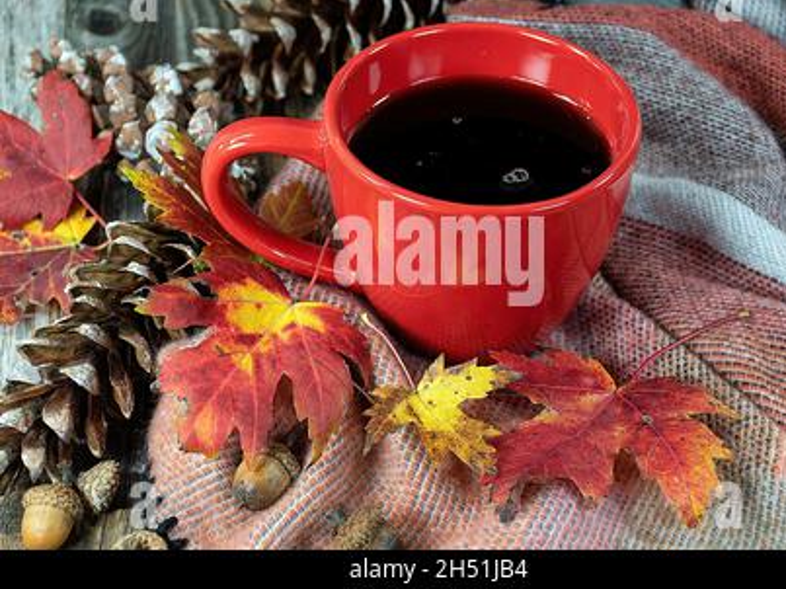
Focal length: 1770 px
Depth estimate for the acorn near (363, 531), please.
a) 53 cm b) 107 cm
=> a)
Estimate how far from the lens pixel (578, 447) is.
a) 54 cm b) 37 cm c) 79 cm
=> a)
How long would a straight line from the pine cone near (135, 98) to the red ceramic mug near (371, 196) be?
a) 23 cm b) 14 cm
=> b)
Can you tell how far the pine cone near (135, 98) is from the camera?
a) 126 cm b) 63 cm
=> b)
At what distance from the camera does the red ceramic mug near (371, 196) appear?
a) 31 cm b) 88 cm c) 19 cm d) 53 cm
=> d)
